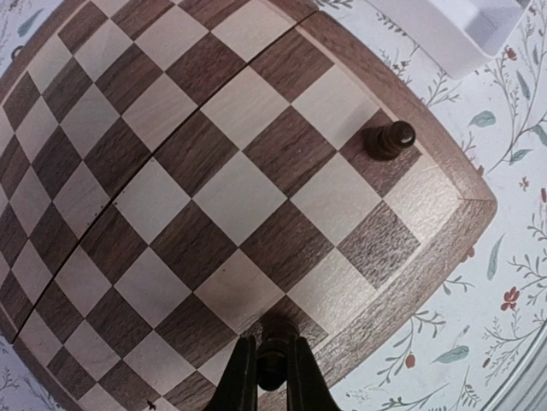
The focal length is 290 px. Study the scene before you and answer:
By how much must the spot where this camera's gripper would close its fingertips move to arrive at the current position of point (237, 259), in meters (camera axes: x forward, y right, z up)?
(0.033, -0.015, 0.026)

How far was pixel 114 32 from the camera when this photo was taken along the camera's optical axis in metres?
0.128

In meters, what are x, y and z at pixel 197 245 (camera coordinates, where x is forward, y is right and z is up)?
(0.126, -0.033, -0.020)

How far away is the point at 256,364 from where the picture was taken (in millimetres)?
76

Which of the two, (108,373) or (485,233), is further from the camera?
(485,233)

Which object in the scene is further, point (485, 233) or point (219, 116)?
point (485, 233)

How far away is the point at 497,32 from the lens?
0.139 m

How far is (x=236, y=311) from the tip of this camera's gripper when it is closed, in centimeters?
3.6

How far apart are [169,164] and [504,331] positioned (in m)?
0.241

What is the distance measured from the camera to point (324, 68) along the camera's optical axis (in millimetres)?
126

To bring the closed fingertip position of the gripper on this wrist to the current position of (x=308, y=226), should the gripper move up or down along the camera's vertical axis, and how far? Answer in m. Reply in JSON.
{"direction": "up", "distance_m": 0.041}

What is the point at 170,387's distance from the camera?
0.416 feet

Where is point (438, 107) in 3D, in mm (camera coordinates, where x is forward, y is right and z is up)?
(150, 101, 56)

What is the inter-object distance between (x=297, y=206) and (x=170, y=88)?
8.2 cm

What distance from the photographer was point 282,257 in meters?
0.126

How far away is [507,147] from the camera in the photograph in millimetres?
149

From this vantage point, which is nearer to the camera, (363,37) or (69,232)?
(69,232)

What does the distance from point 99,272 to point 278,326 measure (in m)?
0.092

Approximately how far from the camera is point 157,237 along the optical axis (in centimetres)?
12.7

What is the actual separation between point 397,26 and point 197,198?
158 mm

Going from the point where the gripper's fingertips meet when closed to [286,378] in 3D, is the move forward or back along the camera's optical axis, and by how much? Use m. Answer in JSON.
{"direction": "back", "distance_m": 0.027}

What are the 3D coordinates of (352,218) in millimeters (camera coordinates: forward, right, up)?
(126, 36, -8)

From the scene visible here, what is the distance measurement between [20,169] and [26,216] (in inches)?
1.13

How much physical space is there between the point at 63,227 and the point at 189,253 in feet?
0.242

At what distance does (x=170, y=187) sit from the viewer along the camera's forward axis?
0.127 metres
